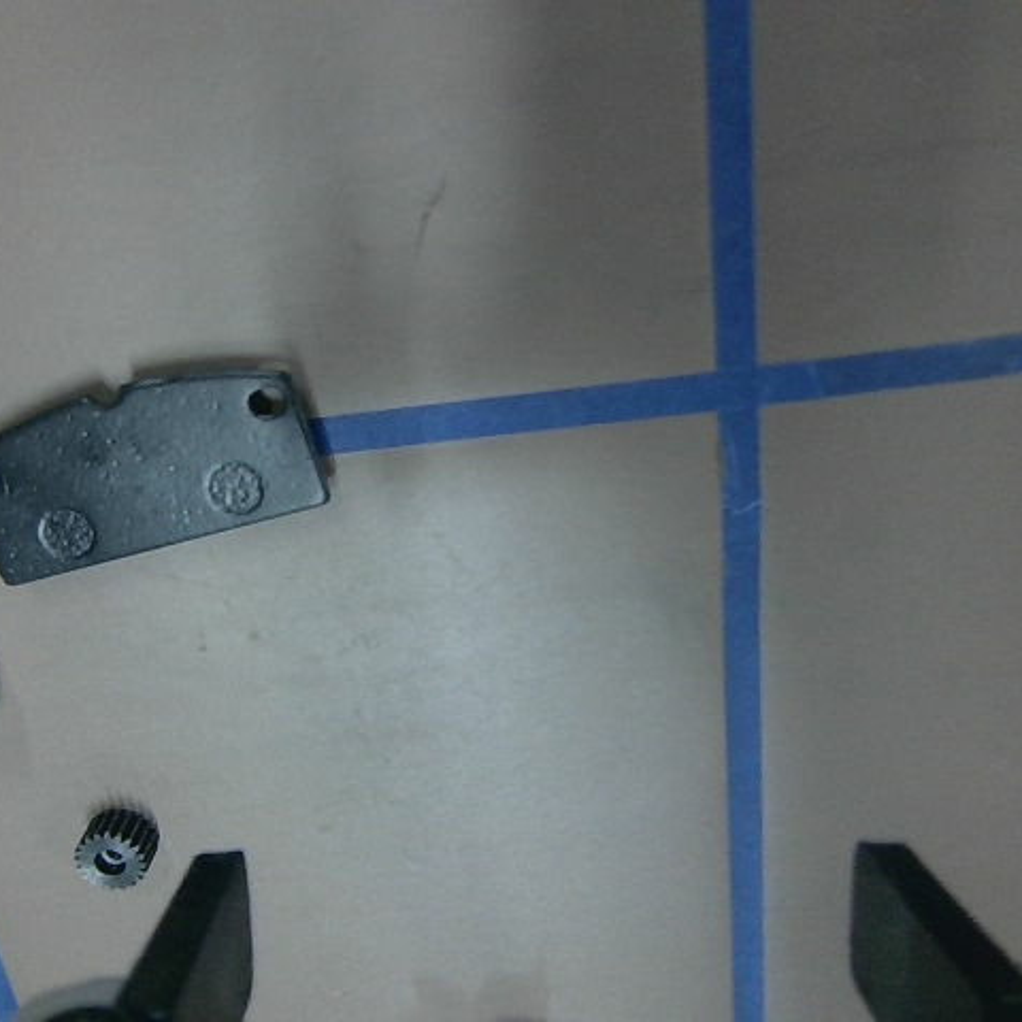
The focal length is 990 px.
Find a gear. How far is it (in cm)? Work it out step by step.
Location: (113, 852)
Endpoints: (95, 885), (138, 811)
Size in pixels = sqrt((138 - 95)^2 + (885 - 811)^2) = 86 px
Physical size ≈ 2.4 cm
Distance = focal length * physical size / size in pixels = 990 * 2.4 / 86 = 27.6 cm
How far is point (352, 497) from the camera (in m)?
0.255
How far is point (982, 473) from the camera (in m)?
0.250
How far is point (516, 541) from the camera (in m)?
0.259
